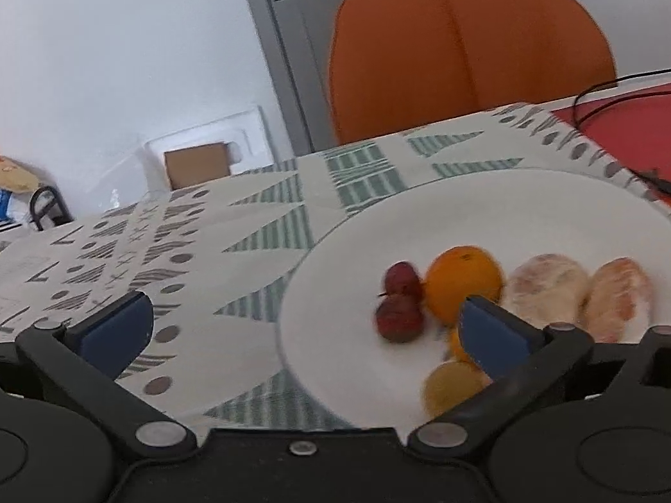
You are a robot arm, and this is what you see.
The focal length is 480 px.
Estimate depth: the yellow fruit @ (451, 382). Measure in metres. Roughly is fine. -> 0.17 m
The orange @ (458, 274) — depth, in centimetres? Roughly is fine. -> 22 cm
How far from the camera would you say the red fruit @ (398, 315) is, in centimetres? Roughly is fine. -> 23 cm
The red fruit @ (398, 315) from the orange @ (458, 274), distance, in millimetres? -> 36 mm
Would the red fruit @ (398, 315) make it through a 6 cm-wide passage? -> Yes
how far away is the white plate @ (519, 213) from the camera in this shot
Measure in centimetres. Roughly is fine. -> 27 cm
